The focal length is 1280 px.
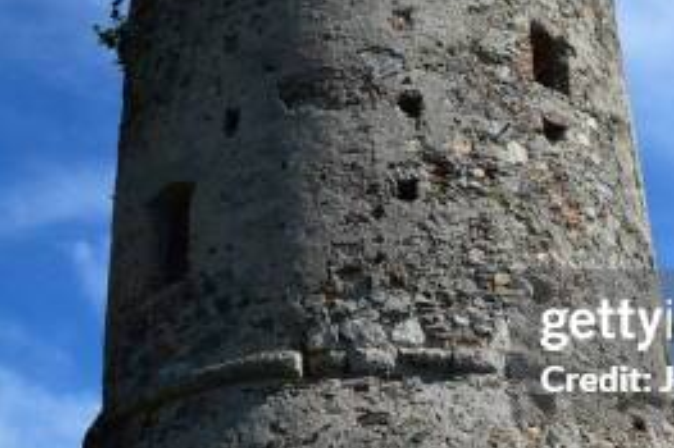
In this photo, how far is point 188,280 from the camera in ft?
29.0

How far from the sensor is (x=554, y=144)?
30.1 feet

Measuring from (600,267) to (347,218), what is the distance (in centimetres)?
188

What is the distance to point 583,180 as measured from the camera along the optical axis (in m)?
9.17

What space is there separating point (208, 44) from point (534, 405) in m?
3.59

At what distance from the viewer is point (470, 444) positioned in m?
7.75

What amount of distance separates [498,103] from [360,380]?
2.31 metres

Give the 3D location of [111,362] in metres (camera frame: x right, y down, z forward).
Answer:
(-1.61, 0.99, 9.26)

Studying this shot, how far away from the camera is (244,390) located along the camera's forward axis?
26.6ft

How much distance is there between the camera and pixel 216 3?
9622mm

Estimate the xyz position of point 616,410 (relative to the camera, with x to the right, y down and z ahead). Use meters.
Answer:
(1.83, 1.23, 8.43)

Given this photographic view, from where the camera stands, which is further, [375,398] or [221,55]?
[221,55]

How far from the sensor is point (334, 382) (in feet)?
26.2

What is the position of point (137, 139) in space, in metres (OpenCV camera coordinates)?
(-1.53, -0.65, 9.85)

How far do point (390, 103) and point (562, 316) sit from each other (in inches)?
72.6

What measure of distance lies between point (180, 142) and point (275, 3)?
1.22 meters

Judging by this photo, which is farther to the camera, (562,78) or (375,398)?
(562,78)

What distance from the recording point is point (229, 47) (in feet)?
30.7

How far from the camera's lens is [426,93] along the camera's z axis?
29.0ft

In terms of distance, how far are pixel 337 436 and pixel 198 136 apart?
8.59 feet
